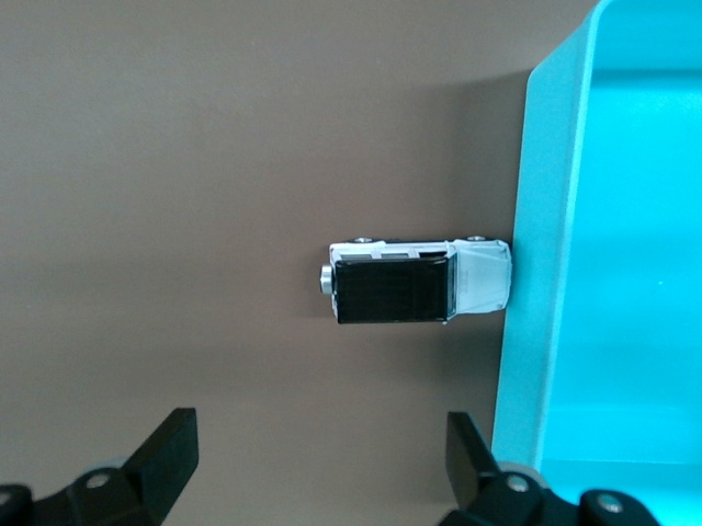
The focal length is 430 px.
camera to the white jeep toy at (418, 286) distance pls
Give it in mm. About 269 mm
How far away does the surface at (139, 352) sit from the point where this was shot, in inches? About 13.2 in
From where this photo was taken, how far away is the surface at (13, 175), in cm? About 30.5 cm
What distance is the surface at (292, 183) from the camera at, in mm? About 302 mm
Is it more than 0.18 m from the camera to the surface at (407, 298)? Yes
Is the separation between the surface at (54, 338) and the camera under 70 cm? Yes
